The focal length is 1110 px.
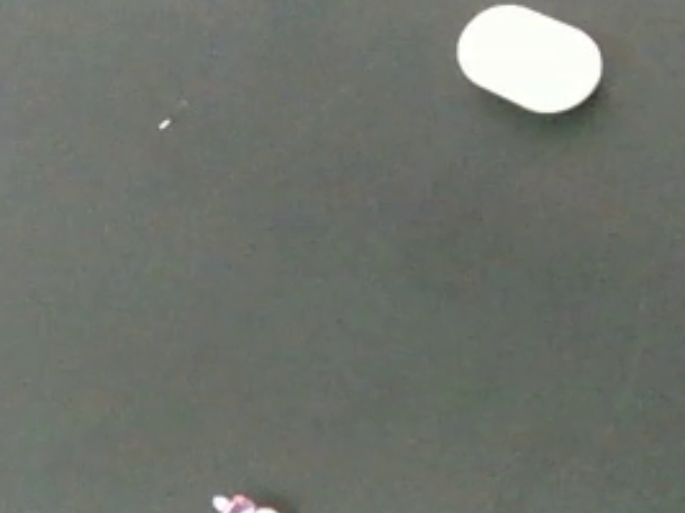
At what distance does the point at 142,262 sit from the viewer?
0.497 m

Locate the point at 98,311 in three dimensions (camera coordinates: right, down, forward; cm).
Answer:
(-10.1, 2.2, 49.1)

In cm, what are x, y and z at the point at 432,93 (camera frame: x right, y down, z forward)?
(4.0, -7.2, 48.6)

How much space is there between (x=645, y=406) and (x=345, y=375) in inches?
4.49

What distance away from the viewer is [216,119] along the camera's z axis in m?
0.532

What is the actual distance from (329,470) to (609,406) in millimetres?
101

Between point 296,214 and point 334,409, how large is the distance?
0.098 meters

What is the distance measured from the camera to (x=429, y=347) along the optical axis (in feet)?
1.353

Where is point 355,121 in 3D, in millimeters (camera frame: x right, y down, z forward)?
(7, -60, 495)

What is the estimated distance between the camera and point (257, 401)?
0.430 m

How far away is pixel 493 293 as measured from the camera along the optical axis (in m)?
0.413

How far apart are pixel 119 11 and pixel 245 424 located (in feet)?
0.944

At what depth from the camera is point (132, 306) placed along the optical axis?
485 millimetres

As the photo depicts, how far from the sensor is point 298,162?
49.4cm

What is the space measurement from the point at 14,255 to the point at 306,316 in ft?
0.544

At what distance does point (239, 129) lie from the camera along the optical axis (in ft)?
1.717

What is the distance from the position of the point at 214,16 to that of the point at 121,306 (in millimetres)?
175

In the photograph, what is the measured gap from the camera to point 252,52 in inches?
21.71
